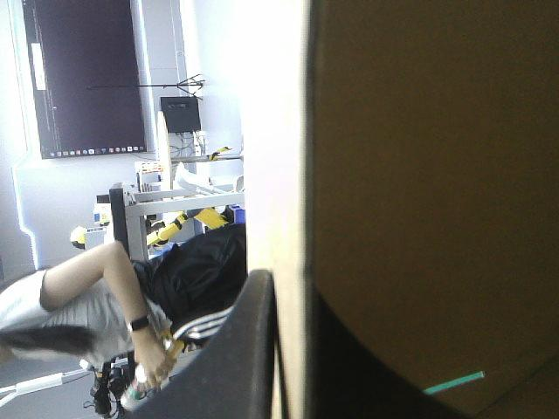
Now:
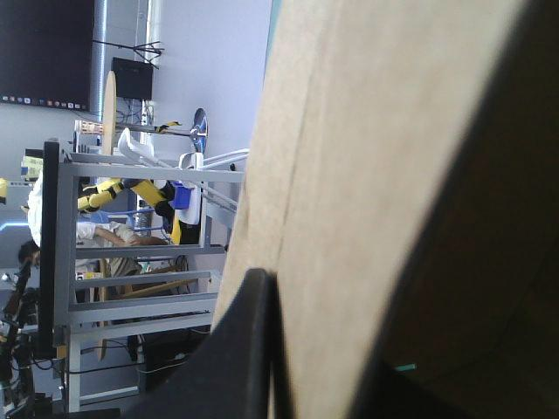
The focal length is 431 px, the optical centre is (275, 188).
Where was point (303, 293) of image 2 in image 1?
moved
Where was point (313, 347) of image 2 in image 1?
moved
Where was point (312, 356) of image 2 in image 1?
moved
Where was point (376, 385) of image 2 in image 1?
on the gripper
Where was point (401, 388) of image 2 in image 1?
on the gripper
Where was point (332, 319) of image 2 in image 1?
moved
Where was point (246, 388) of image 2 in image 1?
on the gripper
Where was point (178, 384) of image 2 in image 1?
on the gripper
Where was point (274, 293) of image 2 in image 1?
on the gripper
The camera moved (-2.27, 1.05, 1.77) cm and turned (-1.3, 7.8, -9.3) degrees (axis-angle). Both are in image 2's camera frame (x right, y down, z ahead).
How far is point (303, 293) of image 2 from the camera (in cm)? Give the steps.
In image 1: it moved, so can't triangulate
Estimated depth ≈ 8.1 cm
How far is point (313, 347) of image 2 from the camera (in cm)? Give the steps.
In image 1: it moved, so can't triangulate
Estimated depth ≈ 7.2 cm
